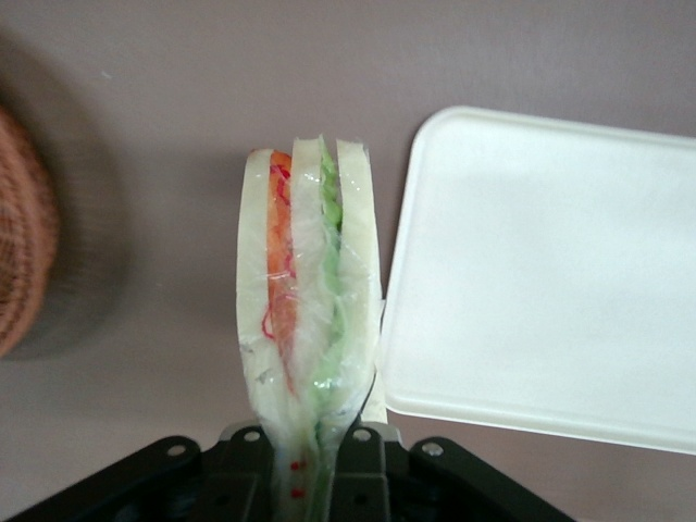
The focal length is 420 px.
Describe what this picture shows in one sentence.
A black gripper holds a sandwich in clear wrapping above a greyish surface, with a white tray on the right and part of a brown woven basket on the left.

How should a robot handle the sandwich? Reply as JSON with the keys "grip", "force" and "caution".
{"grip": "hold it by its outer sides with both fingers", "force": "gentle", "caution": "avoid squashing the soft bread or tearing the clear wrapping"}

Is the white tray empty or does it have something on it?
The part of the white tray in view is empty.

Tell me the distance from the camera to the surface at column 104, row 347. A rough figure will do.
39cm

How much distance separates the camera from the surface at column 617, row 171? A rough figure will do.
32cm

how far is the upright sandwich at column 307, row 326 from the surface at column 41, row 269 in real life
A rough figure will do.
28cm

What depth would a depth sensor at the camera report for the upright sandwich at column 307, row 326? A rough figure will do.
12cm

